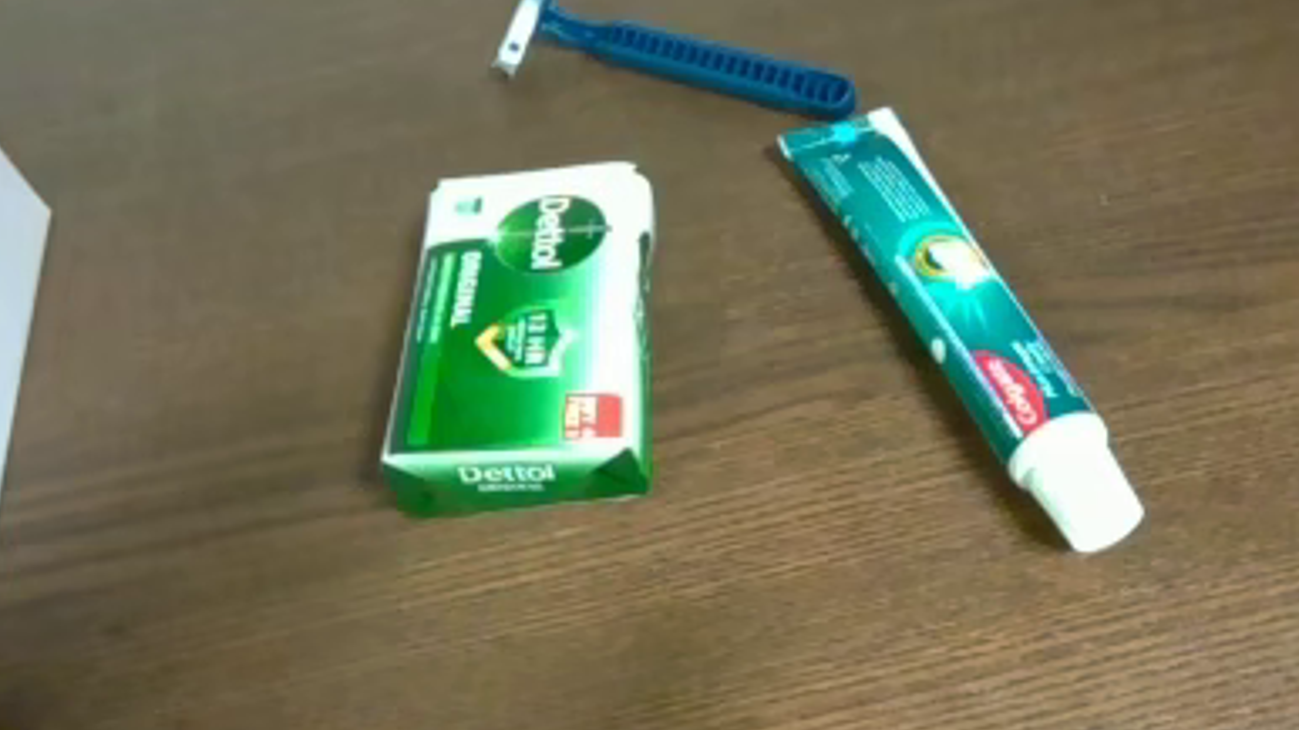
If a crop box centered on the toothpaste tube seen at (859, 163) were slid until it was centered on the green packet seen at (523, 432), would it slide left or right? left
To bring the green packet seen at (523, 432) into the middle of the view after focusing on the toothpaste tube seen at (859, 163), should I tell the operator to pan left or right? left
